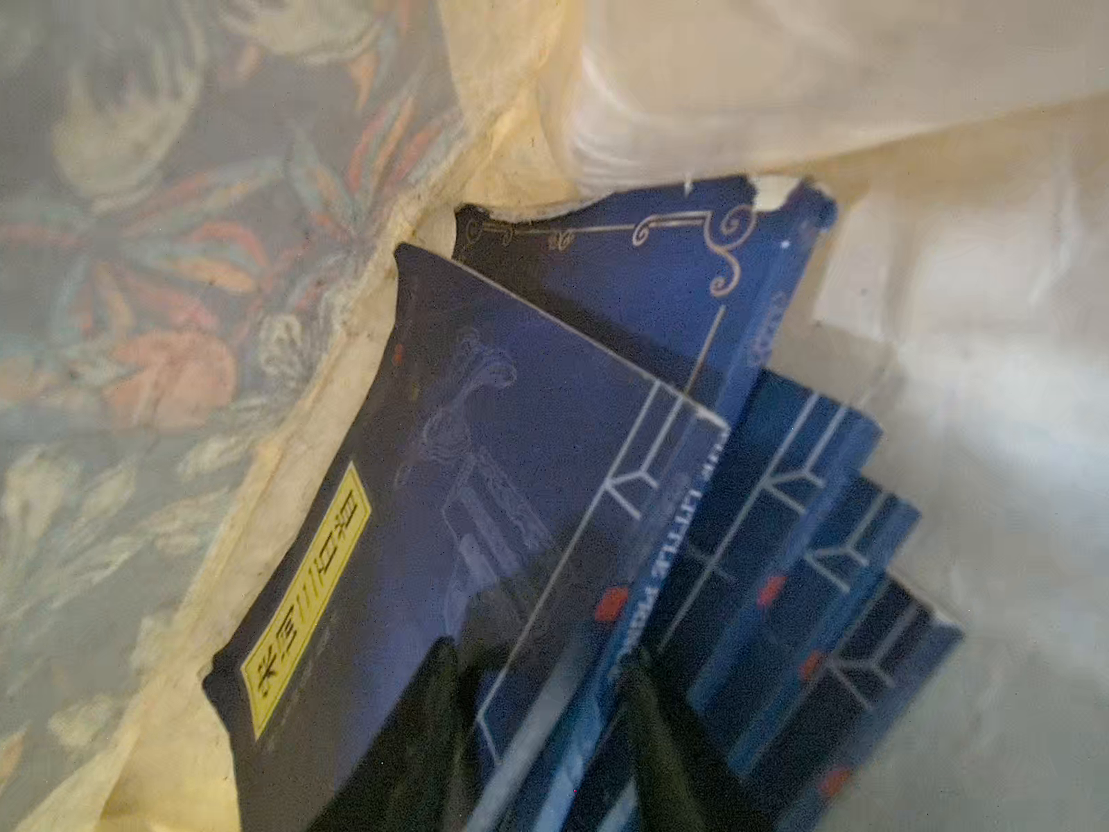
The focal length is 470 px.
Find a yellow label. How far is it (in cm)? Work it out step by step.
Pixel: (281, 645)
Endpoints: (249, 705), (360, 482)
Apparent size = √((360 − 249)² + (705 − 482)²) = 249 px
Physical size ≈ 7.1 cm
Distance from the camera = focal length × physical size / apparent size = 470 × 7.1 / 249 = 13.4 cm
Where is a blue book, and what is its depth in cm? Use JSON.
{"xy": [522, 460], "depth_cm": 9.4}
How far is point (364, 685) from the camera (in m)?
0.110
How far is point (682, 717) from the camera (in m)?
0.074
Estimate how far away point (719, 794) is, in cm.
6.1
